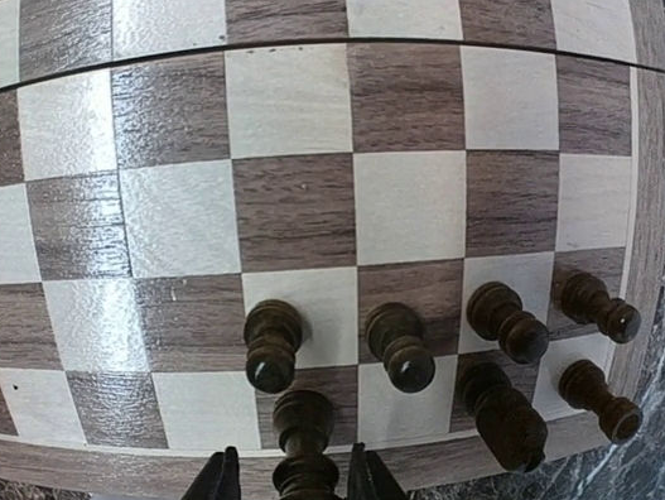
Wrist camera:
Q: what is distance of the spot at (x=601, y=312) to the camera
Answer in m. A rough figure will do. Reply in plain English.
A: The spot at (x=601, y=312) has a depth from the camera of 0.11 m.
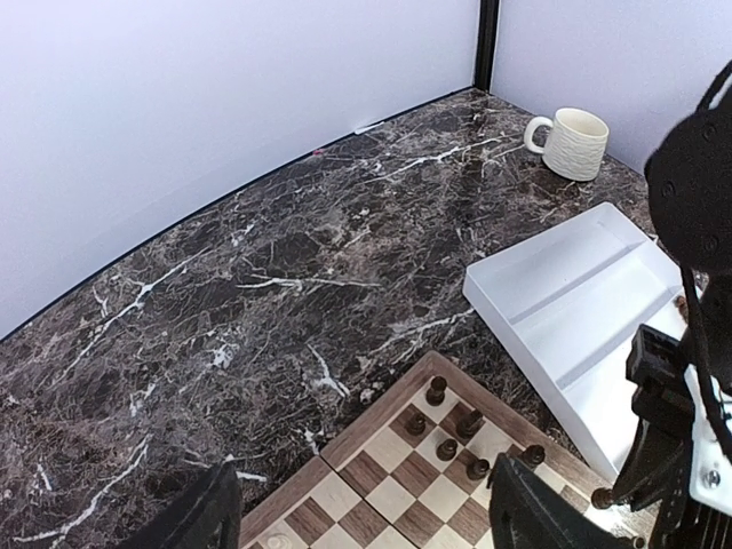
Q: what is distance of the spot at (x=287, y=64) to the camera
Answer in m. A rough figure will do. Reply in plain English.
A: The spot at (x=287, y=64) has a depth from the camera of 0.53 m.
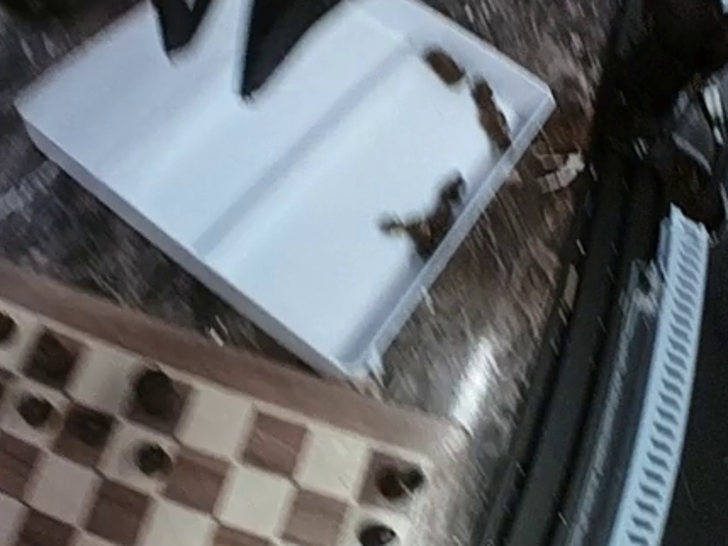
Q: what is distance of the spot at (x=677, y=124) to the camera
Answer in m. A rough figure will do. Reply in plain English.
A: The spot at (x=677, y=124) has a depth from the camera of 0.47 m.
